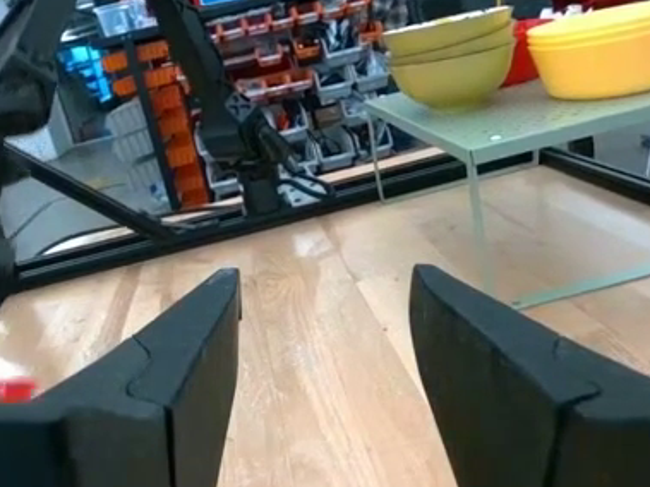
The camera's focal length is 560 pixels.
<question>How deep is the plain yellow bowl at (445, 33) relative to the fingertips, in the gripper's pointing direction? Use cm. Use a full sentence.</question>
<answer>The axial distance from the jaws to the plain yellow bowl at (445, 33) is 38.8 centimetres.</answer>
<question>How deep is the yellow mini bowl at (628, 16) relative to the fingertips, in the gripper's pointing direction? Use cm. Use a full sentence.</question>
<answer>The axial distance from the jaws to the yellow mini bowl at (628, 16) is 32.1 centimetres.</answer>
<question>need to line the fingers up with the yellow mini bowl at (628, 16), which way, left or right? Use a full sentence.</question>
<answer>With the gripper as reference, the yellow mini bowl at (628, 16) sits to the right.</answer>
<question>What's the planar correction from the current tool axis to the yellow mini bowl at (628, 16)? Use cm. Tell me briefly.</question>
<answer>You'd move 25.0 centimetres to the right and 3.6 centimetres up.</answer>
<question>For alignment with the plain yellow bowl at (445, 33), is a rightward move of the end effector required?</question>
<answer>Yes</answer>
